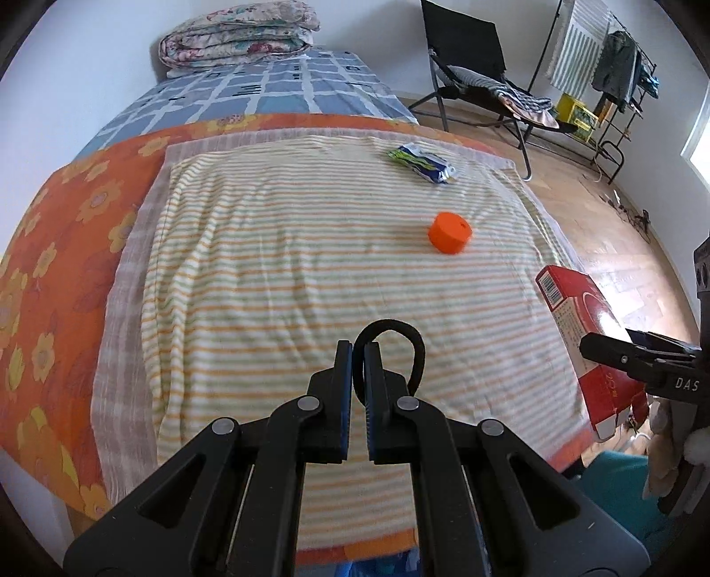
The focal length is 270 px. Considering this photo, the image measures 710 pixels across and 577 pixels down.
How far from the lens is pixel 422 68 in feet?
4.426

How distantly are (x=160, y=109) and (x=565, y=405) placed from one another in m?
1.086

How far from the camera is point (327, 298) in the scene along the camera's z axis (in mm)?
233

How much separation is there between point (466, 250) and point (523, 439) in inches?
8.40

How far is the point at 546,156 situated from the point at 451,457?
2.155 m

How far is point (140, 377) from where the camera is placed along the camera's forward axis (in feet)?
0.536

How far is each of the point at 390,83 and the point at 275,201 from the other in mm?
1690

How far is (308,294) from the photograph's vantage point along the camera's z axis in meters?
0.232

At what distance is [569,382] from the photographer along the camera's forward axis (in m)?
0.223

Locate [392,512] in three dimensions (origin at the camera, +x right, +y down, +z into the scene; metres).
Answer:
(0.027, 0.171, 0.146)

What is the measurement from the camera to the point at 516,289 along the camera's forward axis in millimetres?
279

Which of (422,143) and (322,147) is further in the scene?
(422,143)

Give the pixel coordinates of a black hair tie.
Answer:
[418,345]

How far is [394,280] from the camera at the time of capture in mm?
256

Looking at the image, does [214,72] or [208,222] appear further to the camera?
[214,72]

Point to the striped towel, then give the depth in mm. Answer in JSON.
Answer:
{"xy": [289, 266], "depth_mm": 244}

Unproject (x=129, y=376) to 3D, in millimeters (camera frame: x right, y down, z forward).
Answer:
(-191, 81, 162)

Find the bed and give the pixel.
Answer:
(67, 249)

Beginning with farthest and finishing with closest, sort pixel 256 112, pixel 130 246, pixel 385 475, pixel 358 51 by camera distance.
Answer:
pixel 358 51, pixel 256 112, pixel 130 246, pixel 385 475

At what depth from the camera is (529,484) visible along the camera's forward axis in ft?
0.145
